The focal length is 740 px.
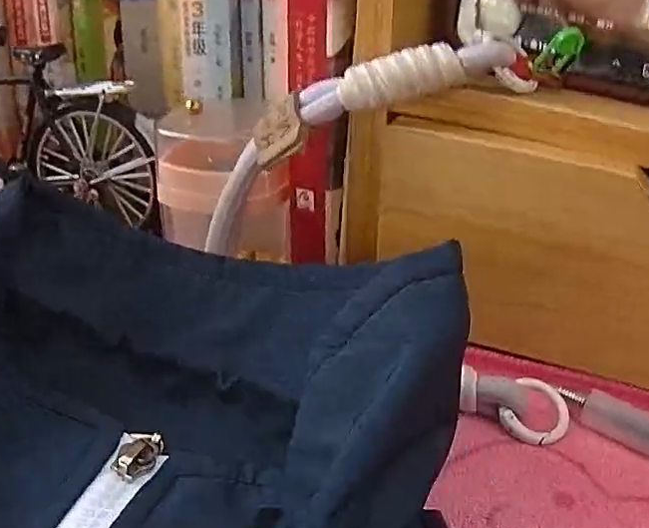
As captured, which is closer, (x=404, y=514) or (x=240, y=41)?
(x=404, y=514)

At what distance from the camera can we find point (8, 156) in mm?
326

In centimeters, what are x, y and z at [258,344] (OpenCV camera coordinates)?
(-1.7, 2.1, 19.5)

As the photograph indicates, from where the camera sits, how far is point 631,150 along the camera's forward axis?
0.648 ft

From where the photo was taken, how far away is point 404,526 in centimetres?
12.4

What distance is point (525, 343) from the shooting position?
0.229m

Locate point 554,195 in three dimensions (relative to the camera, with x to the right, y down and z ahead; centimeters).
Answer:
(6.5, -2.0, 20.5)

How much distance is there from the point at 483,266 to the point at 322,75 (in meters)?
0.078

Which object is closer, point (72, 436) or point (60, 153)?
point (72, 436)

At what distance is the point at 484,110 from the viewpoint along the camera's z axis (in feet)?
0.699

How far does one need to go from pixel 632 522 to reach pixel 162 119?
22.1cm

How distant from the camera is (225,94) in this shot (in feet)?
0.944

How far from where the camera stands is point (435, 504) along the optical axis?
18.6cm

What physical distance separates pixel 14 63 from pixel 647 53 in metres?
0.262

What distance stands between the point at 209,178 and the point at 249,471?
0.365ft

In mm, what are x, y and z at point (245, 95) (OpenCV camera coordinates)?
(-30, -65, 282)

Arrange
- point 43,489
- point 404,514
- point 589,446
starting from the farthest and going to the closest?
point 589,446, point 43,489, point 404,514

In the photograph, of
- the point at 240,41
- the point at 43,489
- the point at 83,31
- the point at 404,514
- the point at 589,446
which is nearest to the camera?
the point at 404,514

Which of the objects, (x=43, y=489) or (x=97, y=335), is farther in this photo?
(x=97, y=335)

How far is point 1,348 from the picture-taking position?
0.206 meters

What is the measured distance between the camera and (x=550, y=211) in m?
0.207

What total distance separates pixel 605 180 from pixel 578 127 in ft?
0.058

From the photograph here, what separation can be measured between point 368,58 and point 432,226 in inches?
2.17
